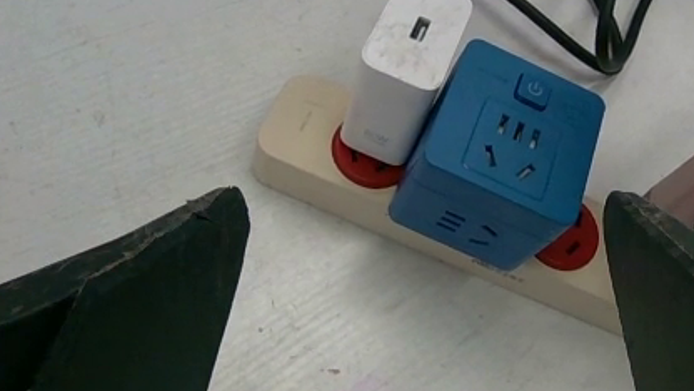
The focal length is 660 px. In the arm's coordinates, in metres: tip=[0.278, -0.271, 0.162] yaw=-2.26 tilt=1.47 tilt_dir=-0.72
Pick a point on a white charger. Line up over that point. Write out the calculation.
White charger: pixel (416, 37)
Spot straight below the gripper: (330, 362)
Error right in the image: about 0.009 m
Error up in the image: about 0.098 m
Image right, in the arm's axes = (cos(yaw), sin(yaw)) = (cos(-2.26), sin(-2.26)) = (-0.636, -0.772)
Image up, in the arm's axes = (-sin(yaw), cos(yaw)) = (0.772, -0.636)
Move = error right * image right + error up * image up = 0.009 * (-0.636, -0.772) + 0.098 * (0.772, -0.636) = (0.070, -0.069) m
Goal = tip + move = (0.278, -0.271) + (0.070, -0.069) = (0.348, -0.340) m
Length of the move = sqrt(0.070^2 + (-0.069)^2) = 0.098 m
Lined up to begin with (within 0.02 m)? 0.098 >= 0.02, so no
